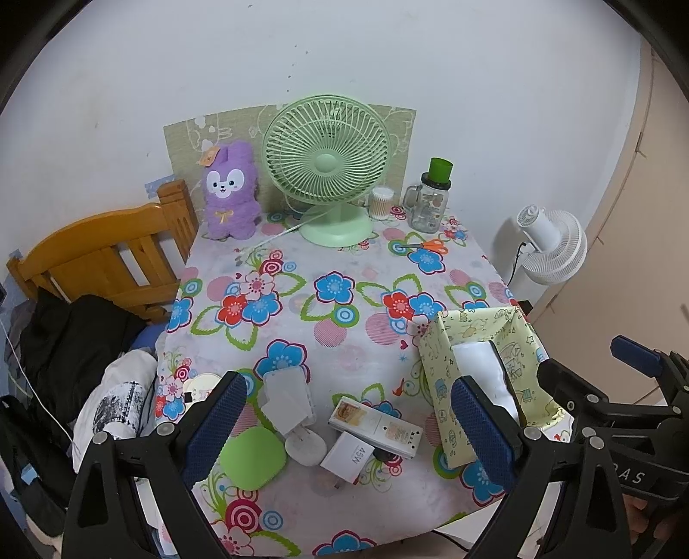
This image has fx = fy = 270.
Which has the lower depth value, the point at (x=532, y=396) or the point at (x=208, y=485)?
Comparing the point at (x=532, y=396) with the point at (x=208, y=485), the nearer to the camera is the point at (x=208, y=485).

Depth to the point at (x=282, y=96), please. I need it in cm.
The camera sees the point at (x=282, y=96) at a depth of 43.6 centimeters.

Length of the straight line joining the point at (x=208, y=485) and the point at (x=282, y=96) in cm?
The distance separating the point at (x=208, y=485) and the point at (x=282, y=96) is roughly 71.7 centimeters.

